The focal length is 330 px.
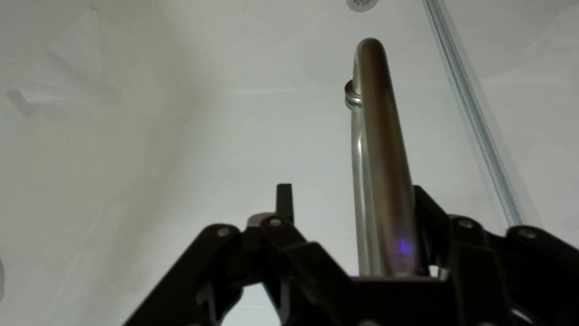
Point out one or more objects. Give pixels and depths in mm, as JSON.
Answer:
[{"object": "grey metal pull handle", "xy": [388, 158], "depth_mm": 151}]

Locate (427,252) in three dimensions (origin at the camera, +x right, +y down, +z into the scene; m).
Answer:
(0.058, 0.037, 0.140)

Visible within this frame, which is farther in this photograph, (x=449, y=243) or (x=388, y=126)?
(x=388, y=126)

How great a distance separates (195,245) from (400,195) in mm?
84

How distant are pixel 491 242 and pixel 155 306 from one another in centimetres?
11.2

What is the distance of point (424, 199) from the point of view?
14.7 centimetres

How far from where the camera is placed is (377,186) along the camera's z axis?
145mm

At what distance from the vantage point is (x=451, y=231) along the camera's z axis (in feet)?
0.40

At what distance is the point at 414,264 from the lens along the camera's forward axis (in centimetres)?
12.0

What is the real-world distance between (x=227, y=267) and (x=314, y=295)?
0.04 m

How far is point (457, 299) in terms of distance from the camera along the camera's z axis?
0.08 meters

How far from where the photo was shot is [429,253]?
136 mm

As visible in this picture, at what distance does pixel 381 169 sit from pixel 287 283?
0.238 feet

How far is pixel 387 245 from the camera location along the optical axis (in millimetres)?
127

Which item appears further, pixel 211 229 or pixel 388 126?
pixel 388 126

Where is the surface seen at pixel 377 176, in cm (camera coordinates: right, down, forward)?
(4.0, 0.5, 14.8)

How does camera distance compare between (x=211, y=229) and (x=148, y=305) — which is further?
(x=211, y=229)

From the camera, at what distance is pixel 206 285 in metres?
0.09
